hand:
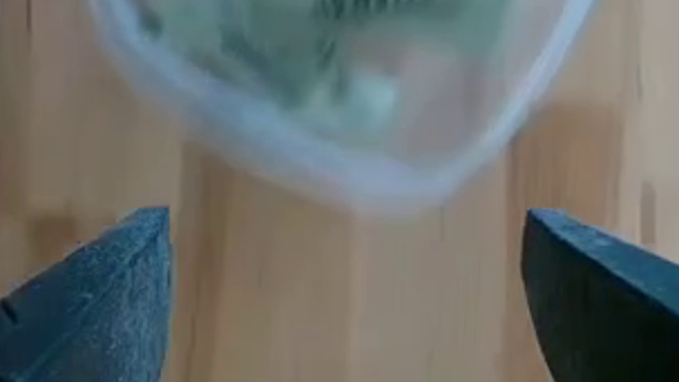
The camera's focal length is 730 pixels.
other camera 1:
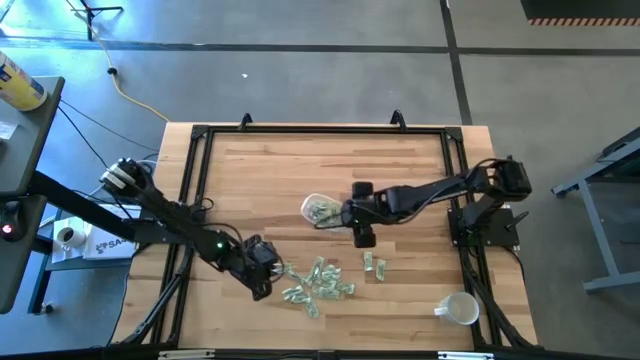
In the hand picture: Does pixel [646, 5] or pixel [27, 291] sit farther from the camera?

Pixel [646, 5]

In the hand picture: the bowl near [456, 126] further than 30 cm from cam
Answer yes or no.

No

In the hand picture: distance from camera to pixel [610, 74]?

21.0 cm

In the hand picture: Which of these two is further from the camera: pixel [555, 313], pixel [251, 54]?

Pixel [251, 54]

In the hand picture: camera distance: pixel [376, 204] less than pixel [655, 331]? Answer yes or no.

No

